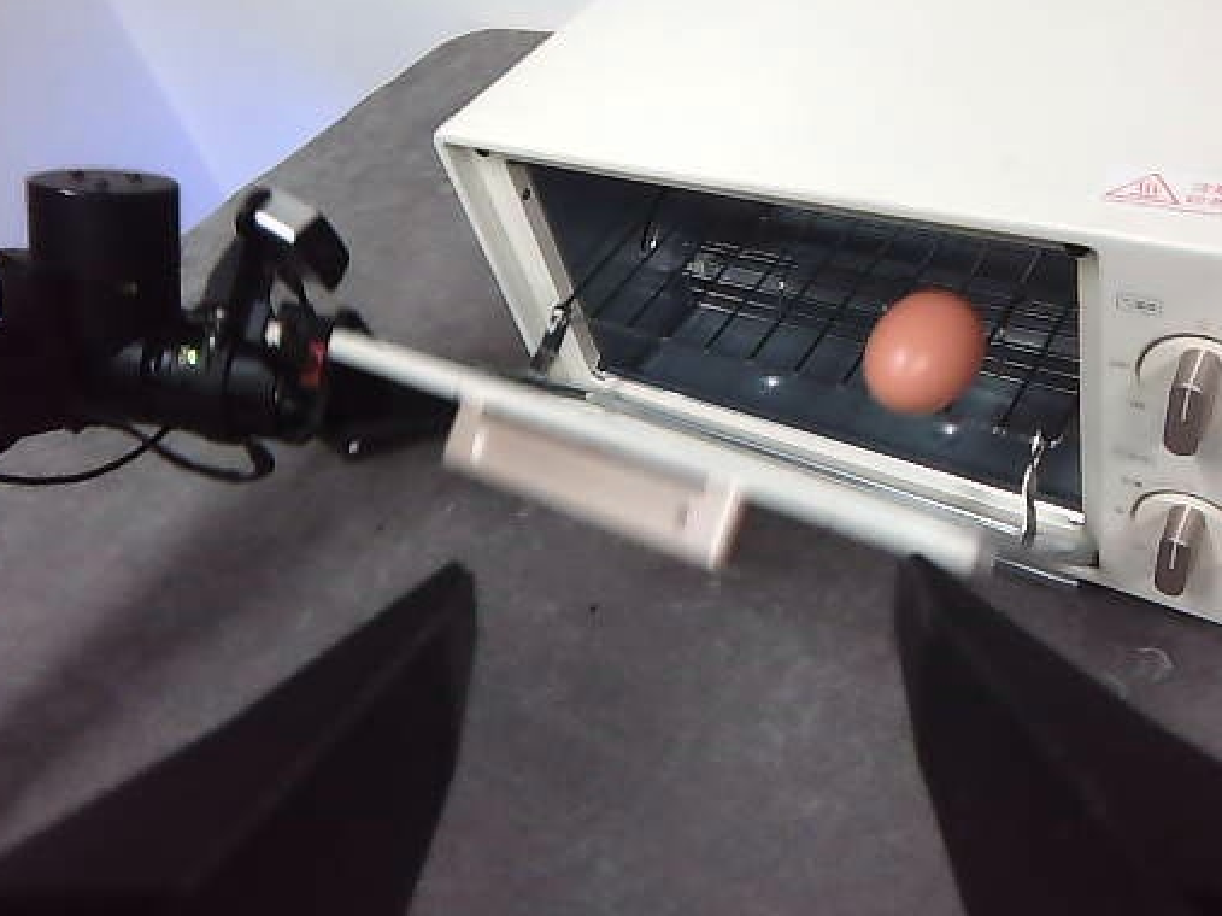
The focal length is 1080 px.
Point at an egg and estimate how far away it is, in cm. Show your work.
Pixel: (921, 360)
Edges: (924, 290), (924, 410)
Size in the image = 410 - 290 = 120 px
Physical size ≈ 5.1 cm
Distance = focal length * physical size / size in the image = 1080 * 5.1 / 120 = 45.9 cm
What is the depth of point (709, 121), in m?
0.435
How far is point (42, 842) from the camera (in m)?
0.071
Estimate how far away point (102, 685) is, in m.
0.558
